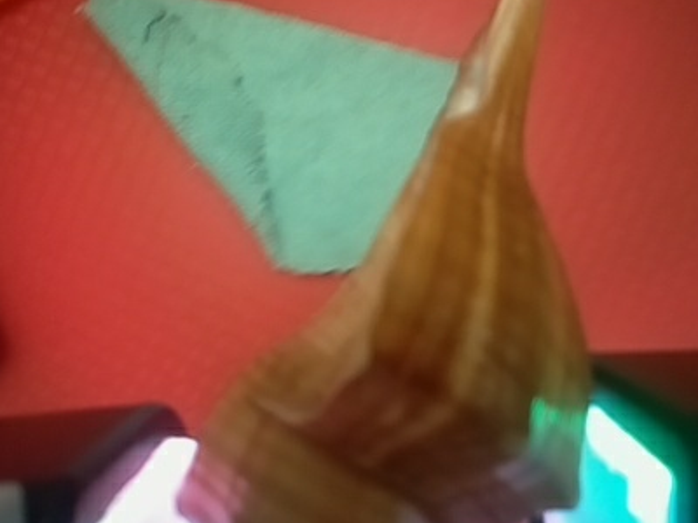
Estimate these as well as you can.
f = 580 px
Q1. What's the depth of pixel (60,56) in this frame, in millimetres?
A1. It's about 231 millimetres away.

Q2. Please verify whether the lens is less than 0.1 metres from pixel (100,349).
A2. No.

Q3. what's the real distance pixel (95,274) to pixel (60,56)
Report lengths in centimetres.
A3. Around 9.0 centimetres.

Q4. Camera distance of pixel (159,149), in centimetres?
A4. Roughly 23.2 centimetres.

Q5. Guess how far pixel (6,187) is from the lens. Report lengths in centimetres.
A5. Around 23.7 centimetres.

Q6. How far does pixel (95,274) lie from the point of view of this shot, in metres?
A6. About 0.237 metres from the camera.

